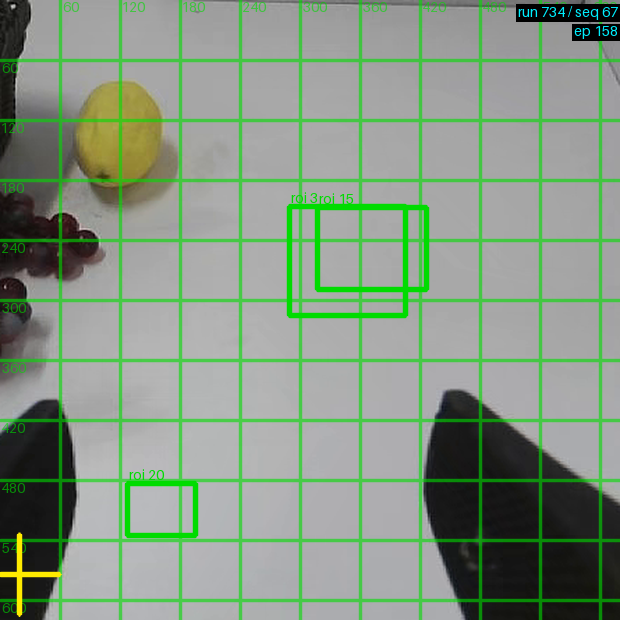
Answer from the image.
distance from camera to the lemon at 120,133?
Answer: 46.8 cm
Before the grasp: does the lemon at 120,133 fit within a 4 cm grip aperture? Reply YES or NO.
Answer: NO
